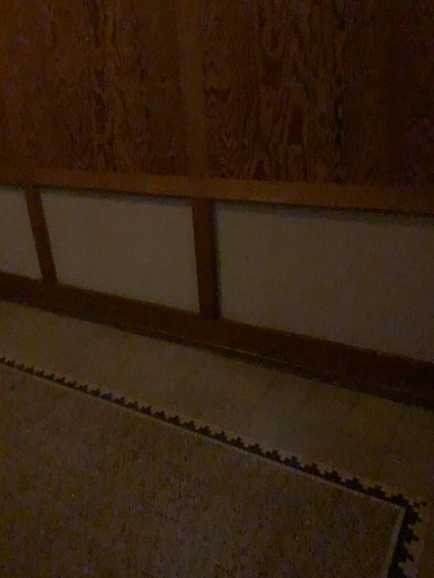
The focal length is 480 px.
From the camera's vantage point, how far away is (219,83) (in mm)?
2135

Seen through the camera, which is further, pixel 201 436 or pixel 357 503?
pixel 201 436

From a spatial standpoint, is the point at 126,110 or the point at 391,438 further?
the point at 126,110

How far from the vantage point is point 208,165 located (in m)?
2.33

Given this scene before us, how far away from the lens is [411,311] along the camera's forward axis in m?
2.07

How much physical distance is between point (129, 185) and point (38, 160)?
0.71m

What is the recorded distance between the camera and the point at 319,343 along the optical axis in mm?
2383

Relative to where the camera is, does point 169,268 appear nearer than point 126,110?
No

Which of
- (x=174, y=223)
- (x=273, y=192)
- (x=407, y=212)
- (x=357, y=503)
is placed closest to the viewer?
(x=357, y=503)

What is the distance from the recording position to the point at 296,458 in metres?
1.91

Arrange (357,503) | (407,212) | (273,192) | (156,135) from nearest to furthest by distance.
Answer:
1. (357,503)
2. (407,212)
3. (273,192)
4. (156,135)

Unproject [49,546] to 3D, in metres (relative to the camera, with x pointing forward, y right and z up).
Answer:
(1.61, -0.56, -0.88)

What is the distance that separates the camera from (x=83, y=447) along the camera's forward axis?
6.66ft

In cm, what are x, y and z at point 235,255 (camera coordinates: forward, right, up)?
(246, 10, 14)

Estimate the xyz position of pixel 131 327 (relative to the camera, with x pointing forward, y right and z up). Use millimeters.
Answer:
(2980, -525, -277)

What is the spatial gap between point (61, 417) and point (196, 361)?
753mm

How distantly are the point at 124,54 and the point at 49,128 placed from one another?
719 mm

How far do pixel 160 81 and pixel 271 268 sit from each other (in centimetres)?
104

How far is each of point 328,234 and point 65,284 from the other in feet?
6.12

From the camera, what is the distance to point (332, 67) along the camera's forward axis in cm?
186

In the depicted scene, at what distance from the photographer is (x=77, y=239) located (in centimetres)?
305

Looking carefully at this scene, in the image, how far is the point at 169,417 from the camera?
2186 mm

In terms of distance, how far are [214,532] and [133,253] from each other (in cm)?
165
